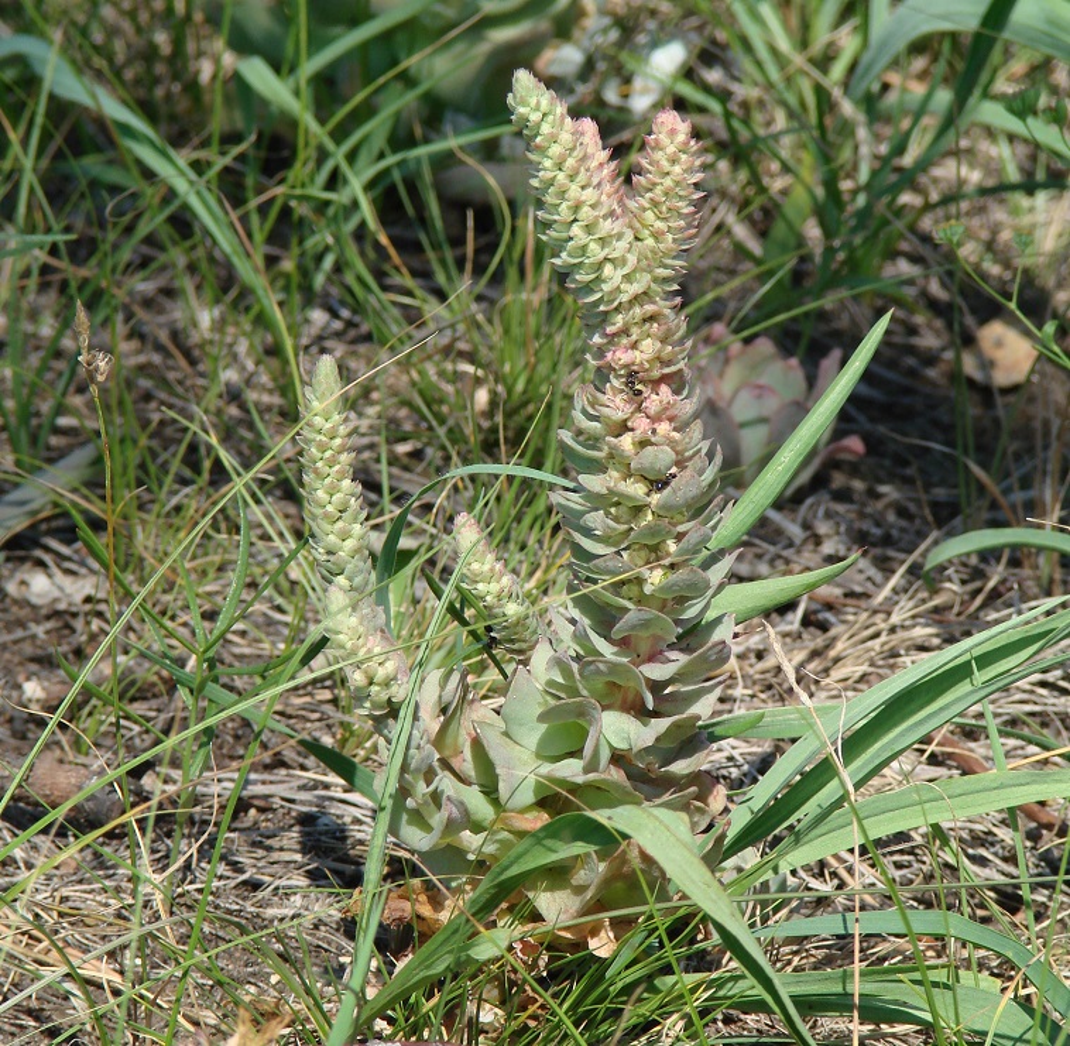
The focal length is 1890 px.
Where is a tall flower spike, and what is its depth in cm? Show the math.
Pixel: (346, 545)
Endpoints: (321, 356), (377, 712)
Apparent span = √((377 - 321)² + (712 - 356)²) = 360 px
Physical span ≈ 8.0 cm
Depth = focal length × physical span / apparent span = 1890 × 8.0 / 360 = 42.0 cm
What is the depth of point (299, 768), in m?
0.562
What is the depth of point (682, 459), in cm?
41.7
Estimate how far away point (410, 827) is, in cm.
44.3
